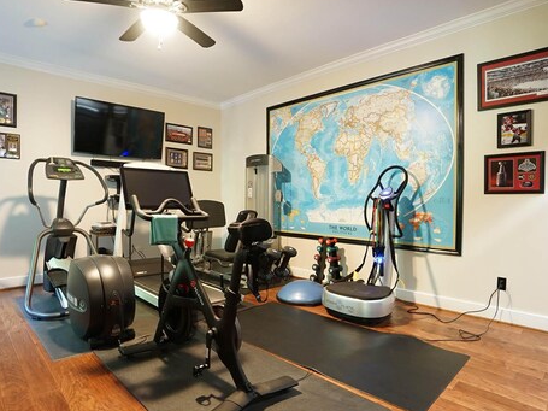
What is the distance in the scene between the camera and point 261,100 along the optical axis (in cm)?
507

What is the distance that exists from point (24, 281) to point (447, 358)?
15.1 ft

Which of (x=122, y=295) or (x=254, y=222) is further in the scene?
(x=122, y=295)

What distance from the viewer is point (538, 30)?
104 inches

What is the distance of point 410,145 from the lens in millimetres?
3378

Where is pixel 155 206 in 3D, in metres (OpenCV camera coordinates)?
(-1.15, 0.01, 3.21)

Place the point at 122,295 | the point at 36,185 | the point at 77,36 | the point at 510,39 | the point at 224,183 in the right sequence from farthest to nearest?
the point at 224,183, the point at 36,185, the point at 77,36, the point at 510,39, the point at 122,295

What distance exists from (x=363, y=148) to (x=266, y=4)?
1843 millimetres

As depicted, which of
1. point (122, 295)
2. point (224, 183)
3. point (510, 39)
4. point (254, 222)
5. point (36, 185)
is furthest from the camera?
point (224, 183)

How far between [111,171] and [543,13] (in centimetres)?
508

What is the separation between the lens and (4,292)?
381 cm

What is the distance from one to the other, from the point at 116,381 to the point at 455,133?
3385 millimetres

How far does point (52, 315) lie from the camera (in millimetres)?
2921

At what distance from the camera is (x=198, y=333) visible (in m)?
2.61

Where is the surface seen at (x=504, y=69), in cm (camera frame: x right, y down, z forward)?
(204, -120, 281)

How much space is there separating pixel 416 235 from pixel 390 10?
2154mm

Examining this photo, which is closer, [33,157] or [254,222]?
[254,222]

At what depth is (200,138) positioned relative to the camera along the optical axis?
219 inches

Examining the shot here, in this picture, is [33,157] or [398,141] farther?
[33,157]

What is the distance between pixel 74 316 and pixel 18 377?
422mm

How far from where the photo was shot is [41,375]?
2.02 metres

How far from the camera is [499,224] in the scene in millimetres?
2835

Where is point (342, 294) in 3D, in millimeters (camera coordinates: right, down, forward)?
(617, 794, 2885)
